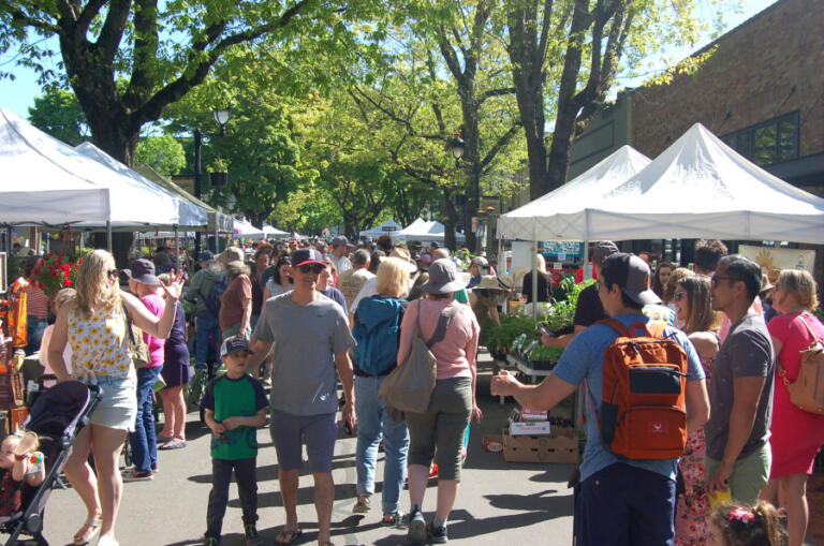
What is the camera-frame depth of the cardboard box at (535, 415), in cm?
695.3
